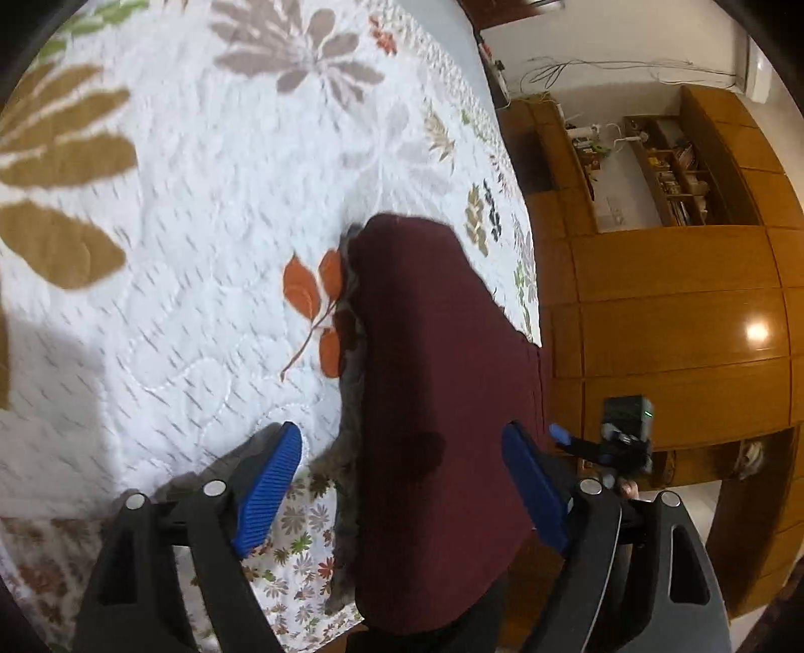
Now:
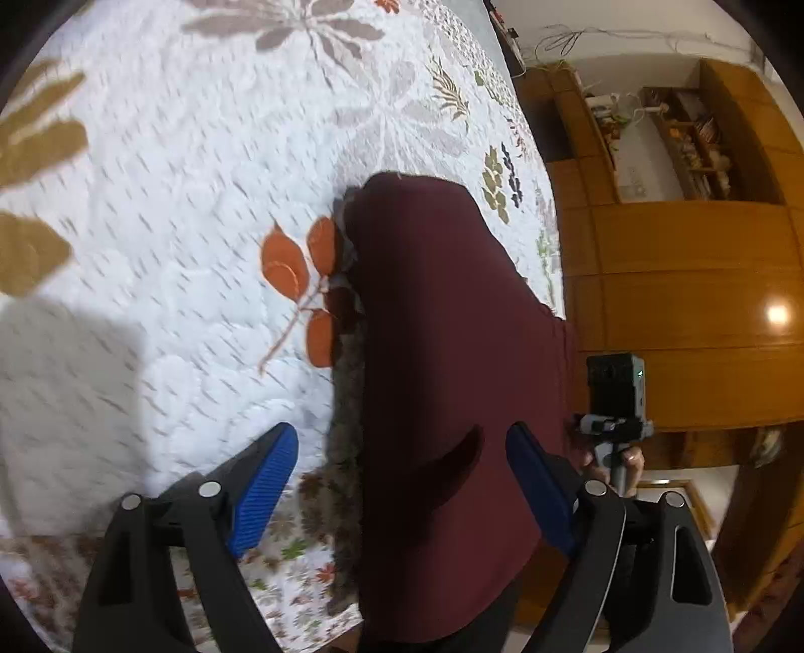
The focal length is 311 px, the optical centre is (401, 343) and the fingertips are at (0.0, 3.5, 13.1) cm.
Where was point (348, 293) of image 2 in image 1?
[351, 315]
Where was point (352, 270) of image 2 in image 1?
[354, 297]
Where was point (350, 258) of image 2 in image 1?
[353, 286]
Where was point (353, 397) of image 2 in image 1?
[355, 405]
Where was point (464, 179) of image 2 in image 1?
[448, 216]
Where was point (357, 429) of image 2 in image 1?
[357, 435]
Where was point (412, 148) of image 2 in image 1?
[405, 189]
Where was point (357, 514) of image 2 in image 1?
[354, 514]
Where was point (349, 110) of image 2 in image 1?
[354, 153]
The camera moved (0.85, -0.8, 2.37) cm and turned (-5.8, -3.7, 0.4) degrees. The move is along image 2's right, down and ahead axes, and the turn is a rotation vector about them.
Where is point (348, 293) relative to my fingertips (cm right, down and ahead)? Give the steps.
In image 1: (351, 315)
Lens distortion: small
Without the rotation = (351, 315) rotated by (5.8, 3.7, -0.4) degrees = (371, 284)
Parallax in x = 371 - 348 = 23 px
Pixels from centre = 371 - 401 = -30 px
Depth = (focal length * move right - pixels from centre * move ahead) / parallax = (311 * 0.85 - (-30) * 2.37) / 23 = (264.35 - (-71.1)) / 23 = 335.45 / 23 = 14.6 cm
Right of the camera = (x - centre x) * depth / focal length = (348 - 401) * 14.6 / 311 = -2.5 cm
Down from the camera = (y - centre y) * depth / focal length = (293 - 343) * 14.6 / 311 = -2.3 cm
Offset = (right, down, depth) - fingertips = (-2.5, -2.3, 14.6) - (0.0, 3.5, 13.1) = (-2.5, -5.8, 1.5) cm
Would the fingertips close on that exact spot? no
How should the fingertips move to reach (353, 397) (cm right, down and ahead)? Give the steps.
In image 1: (355, 405)
Lens distortion: small
Without the rotation = (355, 405) rotated by (5.8, 3.7, -0.4) degrees = (376, 373)
Parallax in y = 373 - 397 = -24 px
Pixels from centre = 373 - 343 = 30 px
Depth = (focal length * move down - pixels from centre * move ahead) / parallax = (311 * (-0.8) - 30 * 2.37) / (-24) = (-248.8 - 71.1) / (-24) = -319.9 / (-24) = 13.3 cm
Right of the camera = (x - centre x) * depth / focal length = (353 - 401) * 13.3 / 311 = -2.1 cm
Down from the camera = (y - centre y) * depth / focal length = (397 - 343) * 13.3 / 311 = 2.3 cm
Offset = (right, down, depth) - fingertips = (-2.1, 2.3, 13.3) - (0.0, 3.5, 13.1) = (-2.1, -1.2, 0.2) cm
Would the fingertips close on that exact spot? maybe
